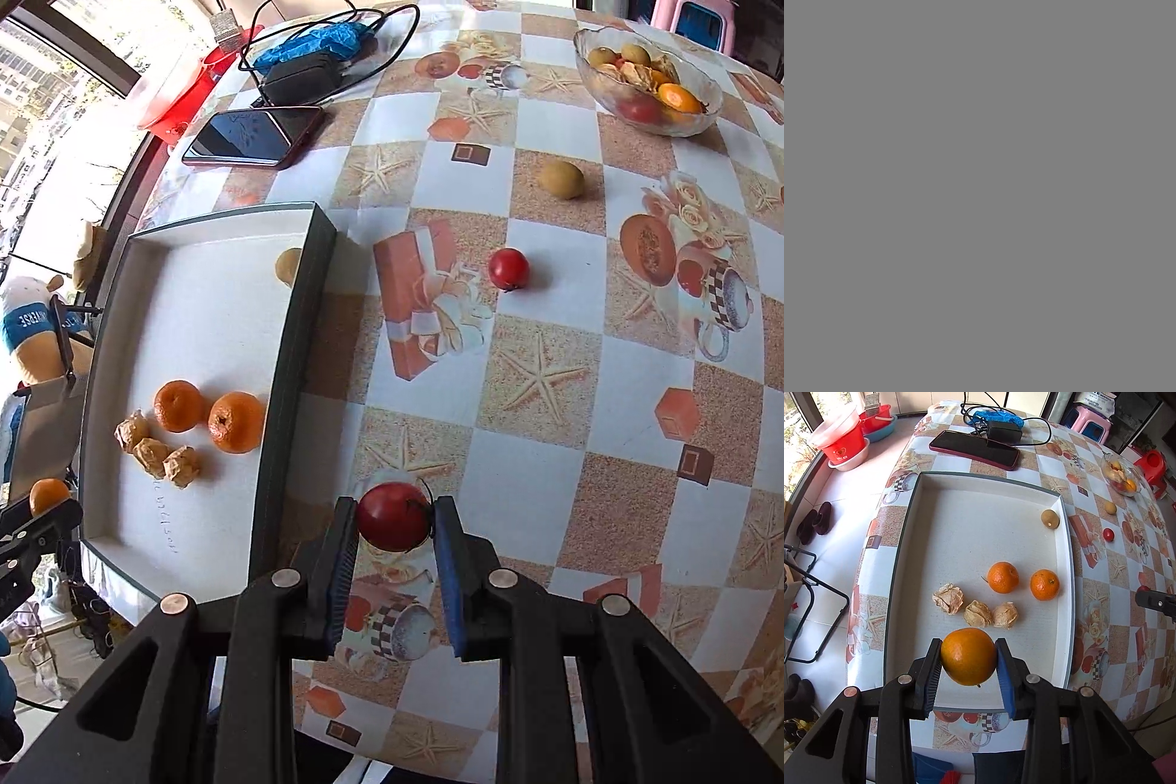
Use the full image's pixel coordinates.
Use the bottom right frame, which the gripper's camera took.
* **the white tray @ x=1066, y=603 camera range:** 8.2 inches
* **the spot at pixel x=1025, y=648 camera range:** 8.1 inches
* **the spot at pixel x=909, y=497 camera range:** 8.9 inches
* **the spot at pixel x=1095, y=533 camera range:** 10.3 inches
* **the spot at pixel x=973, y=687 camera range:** 7.4 inches
